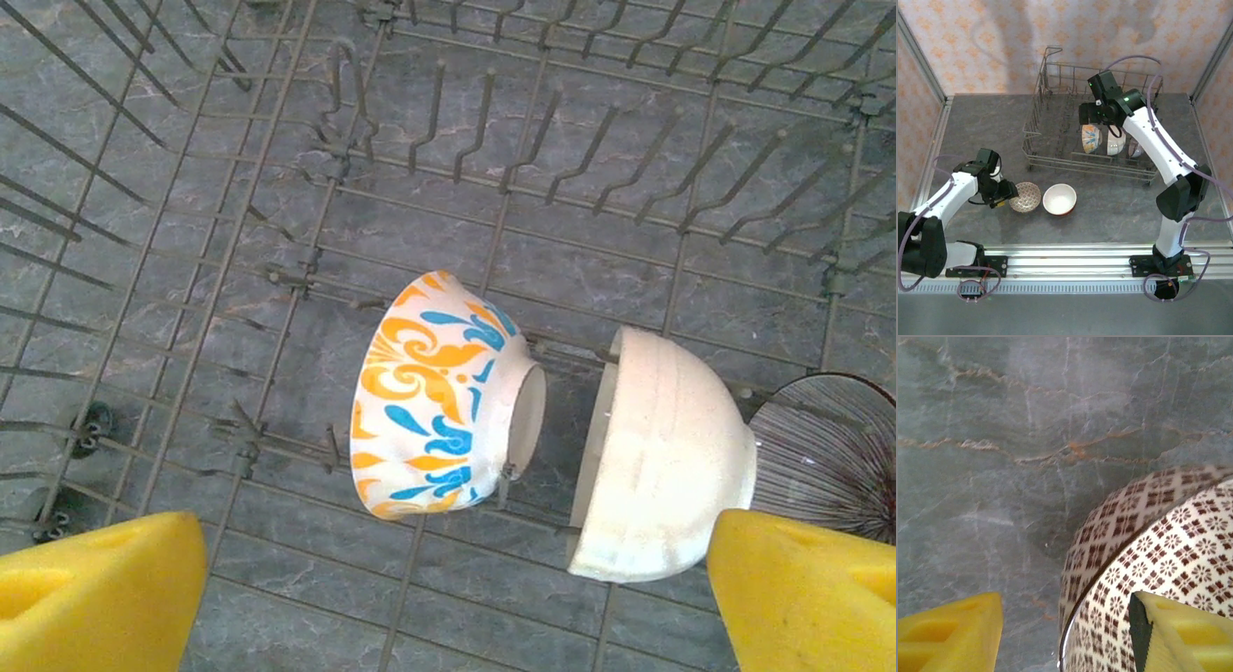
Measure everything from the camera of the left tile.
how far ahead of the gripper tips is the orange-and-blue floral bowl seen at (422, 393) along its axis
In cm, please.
11.5 cm
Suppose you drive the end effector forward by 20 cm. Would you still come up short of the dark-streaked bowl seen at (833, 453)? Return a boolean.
False
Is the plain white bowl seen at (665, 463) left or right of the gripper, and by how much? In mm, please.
Right 77 mm
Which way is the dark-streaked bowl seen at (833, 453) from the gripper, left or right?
Right
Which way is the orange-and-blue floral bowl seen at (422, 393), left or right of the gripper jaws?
Left
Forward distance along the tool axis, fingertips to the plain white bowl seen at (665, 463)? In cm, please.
9.0 cm
